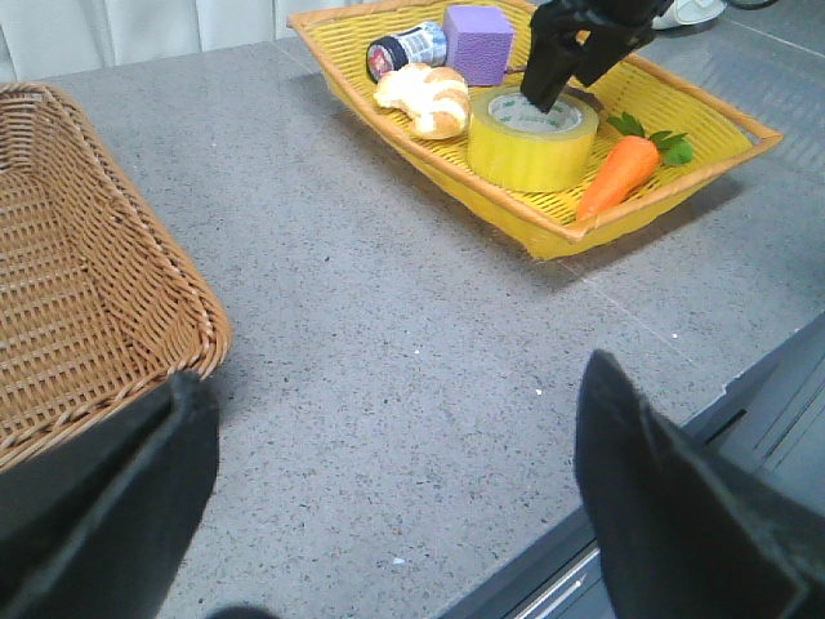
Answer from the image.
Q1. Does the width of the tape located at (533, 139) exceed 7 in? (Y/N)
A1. N

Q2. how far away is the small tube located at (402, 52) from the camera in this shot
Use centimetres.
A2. approximately 64.4 cm

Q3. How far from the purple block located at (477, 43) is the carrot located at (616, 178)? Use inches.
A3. approximately 9.2 in

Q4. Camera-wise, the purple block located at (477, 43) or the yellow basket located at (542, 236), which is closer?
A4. the yellow basket

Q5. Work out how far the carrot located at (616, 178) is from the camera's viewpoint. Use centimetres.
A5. approximately 51.6 cm

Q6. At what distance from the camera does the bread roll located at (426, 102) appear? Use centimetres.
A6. approximately 58.0 cm

